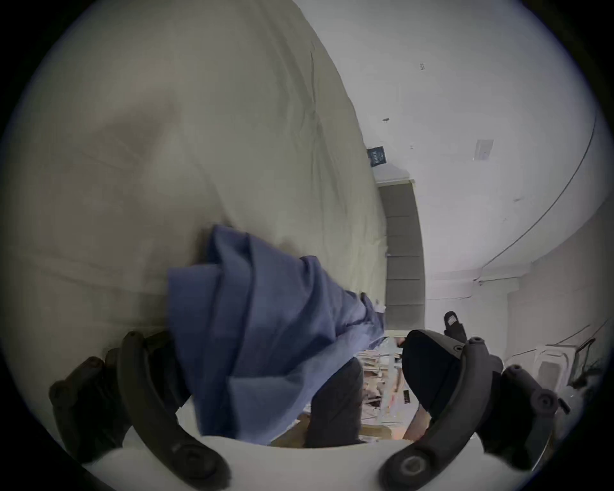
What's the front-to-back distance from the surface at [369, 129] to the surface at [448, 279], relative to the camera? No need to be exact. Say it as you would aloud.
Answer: Three hundred twenty-one centimetres
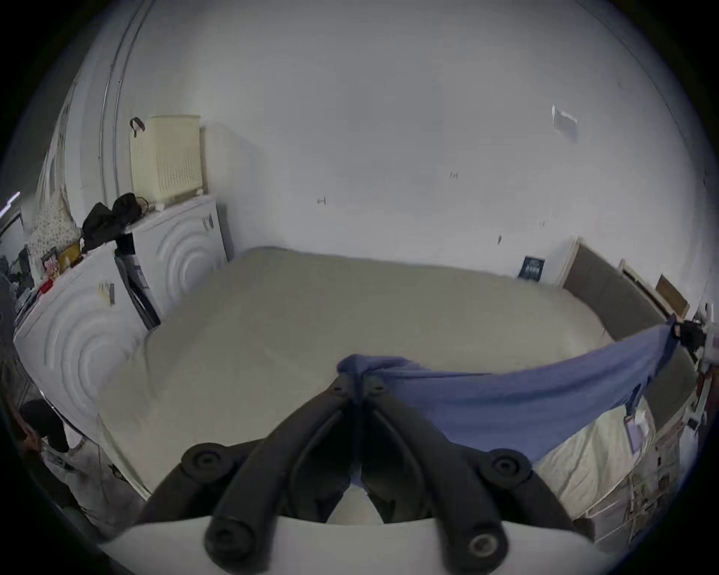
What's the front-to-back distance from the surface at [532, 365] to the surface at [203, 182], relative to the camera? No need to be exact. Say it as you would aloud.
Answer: Forty-five centimetres
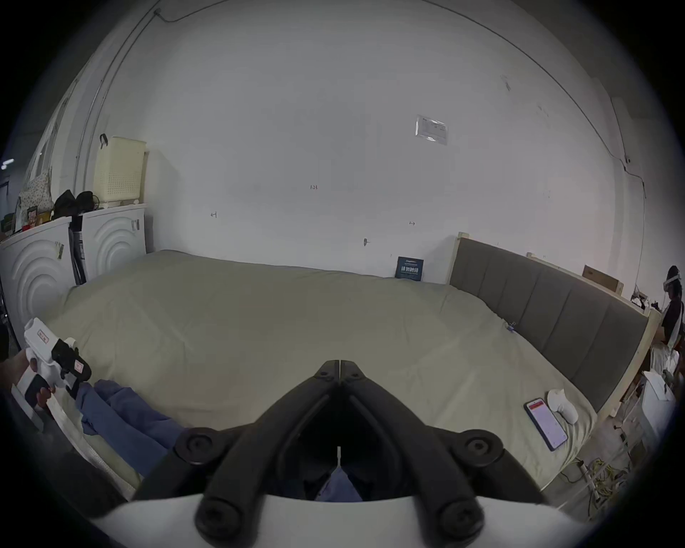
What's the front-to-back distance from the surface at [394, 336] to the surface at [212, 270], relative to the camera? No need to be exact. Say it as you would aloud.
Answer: Thirty-one centimetres
